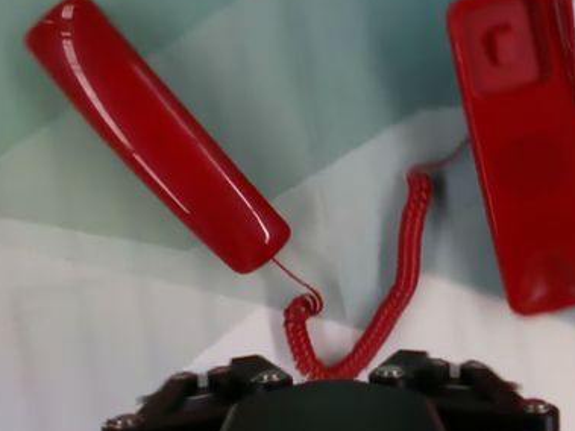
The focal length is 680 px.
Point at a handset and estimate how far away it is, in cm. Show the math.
Pixel: (119, 94)
Edge pixels: (47, 12), (266, 263)
Size in pixels = sqrt((266 - 47)**2 + (263 - 12)**2) = 333 px
Actual size ~ 19.4 cm
Distance = focal length * actual size / size in pixels = 680 * 19.4 / 333 = 39.6 cm
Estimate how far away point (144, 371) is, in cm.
44.7
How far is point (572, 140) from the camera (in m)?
0.40
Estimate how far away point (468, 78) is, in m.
0.39
